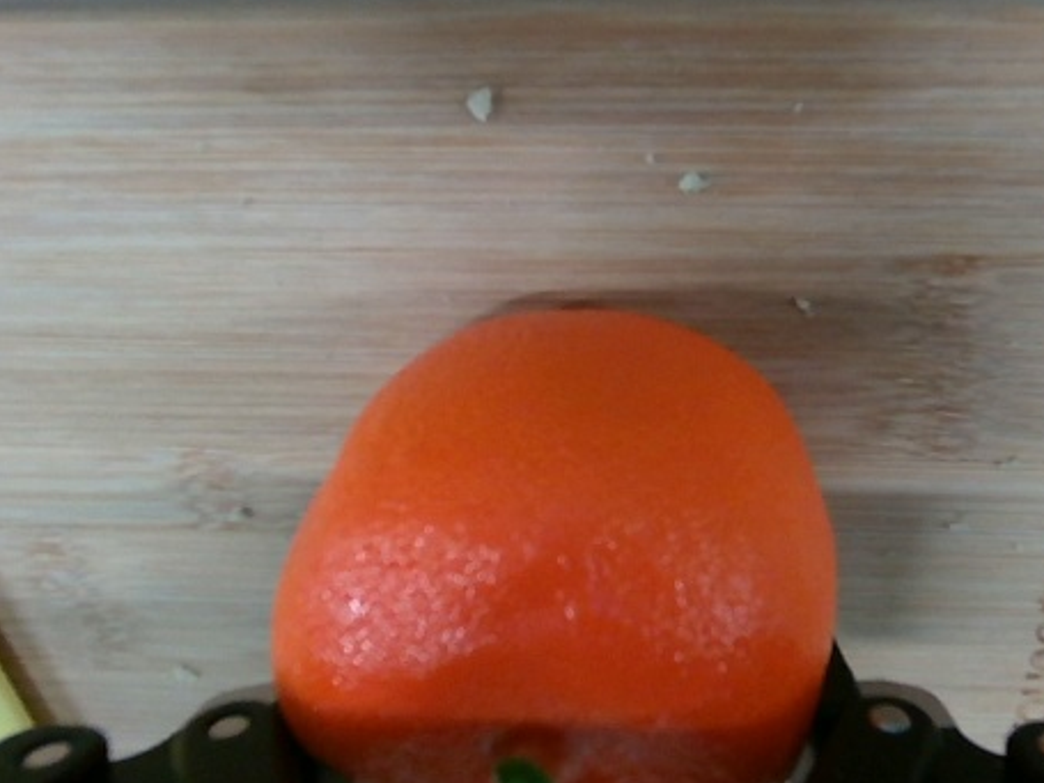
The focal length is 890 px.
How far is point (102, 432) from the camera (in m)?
0.151
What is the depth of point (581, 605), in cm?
9.6
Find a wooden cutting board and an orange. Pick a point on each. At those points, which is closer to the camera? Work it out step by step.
Wooden cutting board: pixel (1013, 237), depth ~ 12.8 cm
Orange: pixel (558, 588), depth ~ 9.6 cm
Depths: 9.6 < 12.8
Closer: orange
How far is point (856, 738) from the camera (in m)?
0.107
